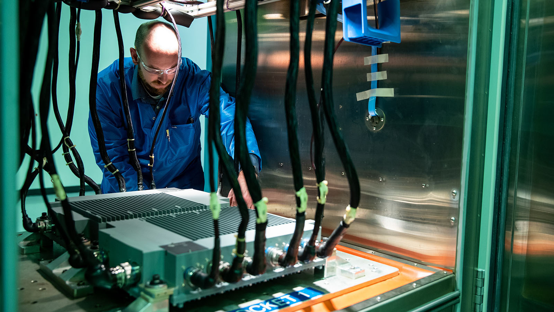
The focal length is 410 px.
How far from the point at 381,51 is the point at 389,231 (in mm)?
477

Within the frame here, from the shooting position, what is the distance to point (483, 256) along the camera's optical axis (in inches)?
37.7

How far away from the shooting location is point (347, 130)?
1.17 m

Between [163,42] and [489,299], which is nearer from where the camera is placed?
[489,299]

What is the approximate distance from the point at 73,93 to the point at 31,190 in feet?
6.48

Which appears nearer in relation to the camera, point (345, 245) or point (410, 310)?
point (410, 310)

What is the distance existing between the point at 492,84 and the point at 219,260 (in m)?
0.74

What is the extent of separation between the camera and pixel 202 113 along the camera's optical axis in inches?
73.3

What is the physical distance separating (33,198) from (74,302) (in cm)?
232

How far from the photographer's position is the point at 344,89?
1173 millimetres

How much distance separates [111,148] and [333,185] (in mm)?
1044

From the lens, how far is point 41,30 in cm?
47

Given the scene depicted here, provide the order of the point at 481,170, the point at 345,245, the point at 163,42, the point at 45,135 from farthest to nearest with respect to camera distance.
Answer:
1. the point at 163,42
2. the point at 345,245
3. the point at 481,170
4. the point at 45,135

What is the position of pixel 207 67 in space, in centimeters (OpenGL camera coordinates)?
(-36, 47, -212)

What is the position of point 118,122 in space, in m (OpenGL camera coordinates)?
(-0.70, 0.15, -1.79)

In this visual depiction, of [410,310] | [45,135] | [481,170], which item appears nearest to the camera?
[45,135]

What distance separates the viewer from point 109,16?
2.78m

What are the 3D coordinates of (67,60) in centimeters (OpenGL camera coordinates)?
(-143, 65, -276)

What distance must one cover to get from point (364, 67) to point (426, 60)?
18 centimetres

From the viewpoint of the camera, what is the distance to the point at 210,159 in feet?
1.81

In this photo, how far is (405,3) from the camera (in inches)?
40.6

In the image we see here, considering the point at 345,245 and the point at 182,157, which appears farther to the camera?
the point at 182,157

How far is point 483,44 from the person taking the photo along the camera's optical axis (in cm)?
91
